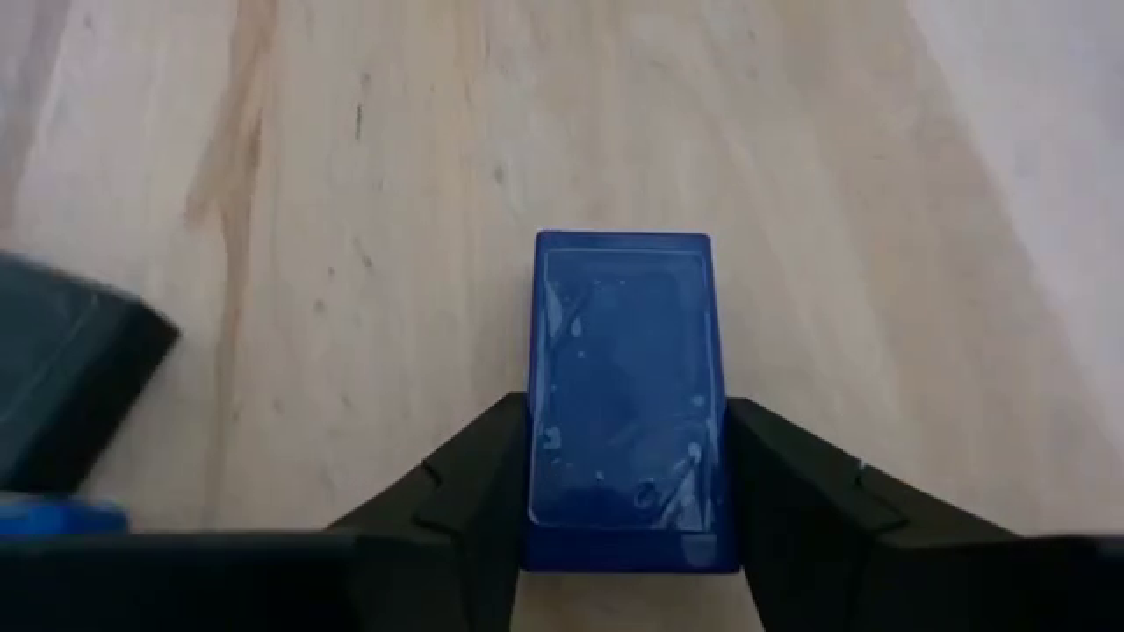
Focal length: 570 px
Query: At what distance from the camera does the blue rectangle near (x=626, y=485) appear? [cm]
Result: 9 centimeters, roughly.
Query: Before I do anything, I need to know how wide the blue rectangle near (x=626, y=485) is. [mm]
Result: I'd put it at 32 millimeters.
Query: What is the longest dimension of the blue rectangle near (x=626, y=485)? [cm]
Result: Best guess, 6 centimeters.
